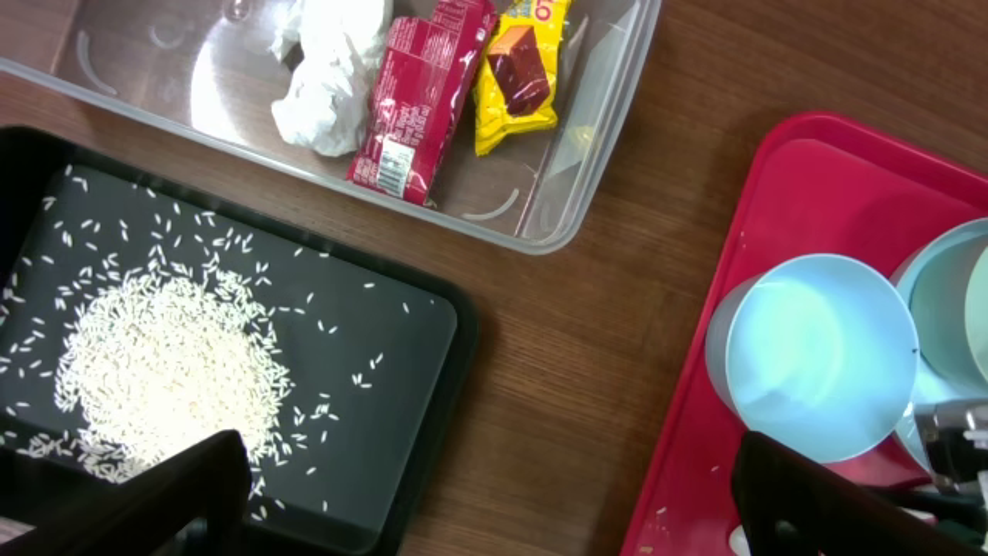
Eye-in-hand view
| the black tray near (375, 485) side relative to gripper (left/right) | Left |
| lateral gap to the yellow wrapper near (519, 64) | Right: 13 millimeters |
| depth at the red wrapper near (434, 47) | 257 millimeters |
| left or right the red tray near (856, 195) | Right |
